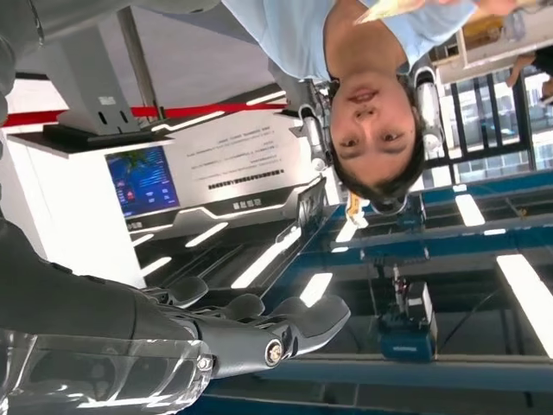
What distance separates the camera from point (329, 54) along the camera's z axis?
65.3cm

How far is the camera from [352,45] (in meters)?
0.620

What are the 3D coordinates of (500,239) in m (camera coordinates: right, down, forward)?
(1.960, 0.287, 3.382)

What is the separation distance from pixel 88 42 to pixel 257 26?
0.862 metres

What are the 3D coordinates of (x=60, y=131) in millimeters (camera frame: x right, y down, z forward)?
(-727, -255, 1205)

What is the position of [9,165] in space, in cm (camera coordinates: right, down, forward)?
(-213.5, -33.5, 281.3)

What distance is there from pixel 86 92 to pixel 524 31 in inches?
95.97

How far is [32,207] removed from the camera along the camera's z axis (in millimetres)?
2846

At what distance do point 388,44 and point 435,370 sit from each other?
1.882 m

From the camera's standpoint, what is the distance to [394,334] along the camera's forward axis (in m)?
1.933

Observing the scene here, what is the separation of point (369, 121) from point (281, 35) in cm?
26.4

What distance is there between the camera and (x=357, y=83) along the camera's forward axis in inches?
22.62

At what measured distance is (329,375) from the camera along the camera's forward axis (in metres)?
2.261

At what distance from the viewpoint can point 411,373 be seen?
2.041m

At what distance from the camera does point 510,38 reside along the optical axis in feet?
7.640

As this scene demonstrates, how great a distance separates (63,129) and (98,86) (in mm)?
192

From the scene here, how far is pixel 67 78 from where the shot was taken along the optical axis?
118.6 centimetres
